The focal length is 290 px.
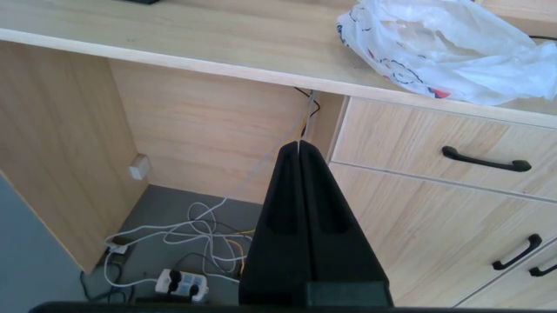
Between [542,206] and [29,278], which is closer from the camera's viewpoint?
[542,206]

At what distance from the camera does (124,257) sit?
1134mm

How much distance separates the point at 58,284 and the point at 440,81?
133.9 cm

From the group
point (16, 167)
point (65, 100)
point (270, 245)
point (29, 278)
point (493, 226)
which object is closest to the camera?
point (270, 245)

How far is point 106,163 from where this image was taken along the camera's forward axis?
105.0 cm

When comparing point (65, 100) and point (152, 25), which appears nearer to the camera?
point (152, 25)

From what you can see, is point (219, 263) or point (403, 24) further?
point (219, 263)

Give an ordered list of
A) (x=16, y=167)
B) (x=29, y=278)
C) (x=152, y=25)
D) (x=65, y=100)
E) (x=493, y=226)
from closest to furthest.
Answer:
1. (x=152, y=25)
2. (x=493, y=226)
3. (x=16, y=167)
4. (x=65, y=100)
5. (x=29, y=278)

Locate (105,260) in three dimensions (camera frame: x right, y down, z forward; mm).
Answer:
(-660, 379, 1121)

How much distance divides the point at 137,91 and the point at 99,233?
1.808ft

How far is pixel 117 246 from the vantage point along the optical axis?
1137 mm

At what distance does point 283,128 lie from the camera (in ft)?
3.392

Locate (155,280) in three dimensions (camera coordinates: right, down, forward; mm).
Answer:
(-451, 439, 1080)

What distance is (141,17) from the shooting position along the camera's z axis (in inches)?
19.03

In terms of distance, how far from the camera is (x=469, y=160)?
1.374 ft

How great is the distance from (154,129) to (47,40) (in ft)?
2.442

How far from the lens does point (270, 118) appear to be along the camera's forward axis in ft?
3.330

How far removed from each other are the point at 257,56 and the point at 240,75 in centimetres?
4.4

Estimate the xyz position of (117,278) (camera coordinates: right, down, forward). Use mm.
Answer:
(-590, 433, 1079)

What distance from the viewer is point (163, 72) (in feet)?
3.144

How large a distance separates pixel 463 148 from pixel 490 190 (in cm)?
11.3

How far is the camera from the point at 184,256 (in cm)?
115.3

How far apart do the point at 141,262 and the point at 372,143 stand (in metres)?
1.047
